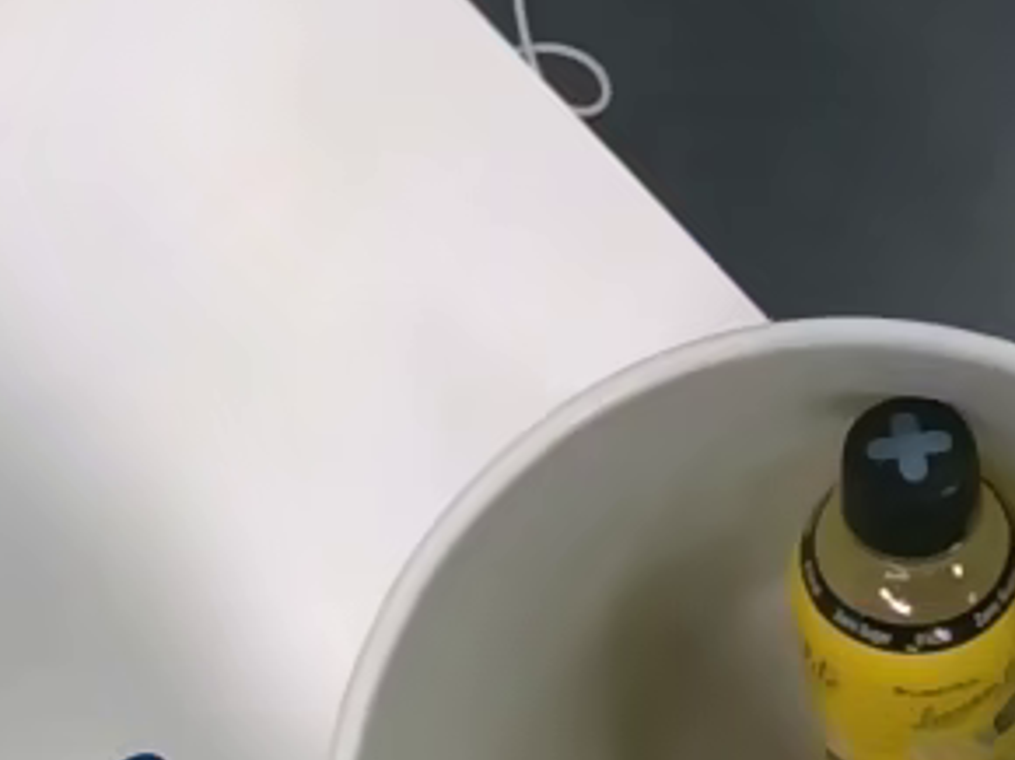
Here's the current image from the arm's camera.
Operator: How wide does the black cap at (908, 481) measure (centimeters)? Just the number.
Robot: 2.9
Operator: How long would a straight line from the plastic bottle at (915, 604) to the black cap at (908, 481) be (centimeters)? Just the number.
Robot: 3.7
